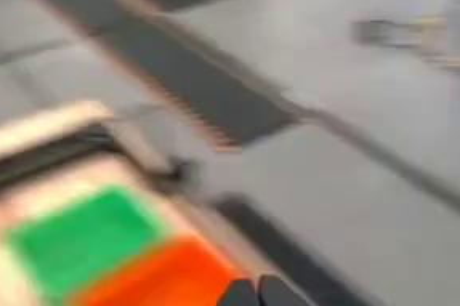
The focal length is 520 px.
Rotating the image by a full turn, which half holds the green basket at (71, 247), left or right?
left
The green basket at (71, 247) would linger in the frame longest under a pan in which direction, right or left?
left
